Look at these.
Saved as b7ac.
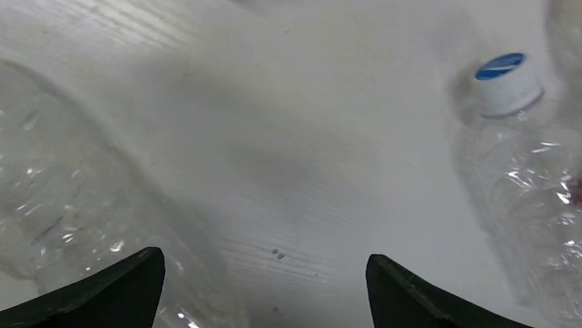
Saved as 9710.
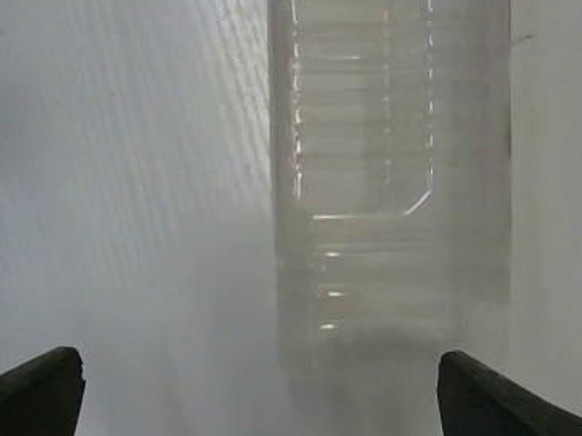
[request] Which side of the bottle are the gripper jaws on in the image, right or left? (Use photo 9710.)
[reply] left
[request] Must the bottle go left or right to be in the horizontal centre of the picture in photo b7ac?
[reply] right
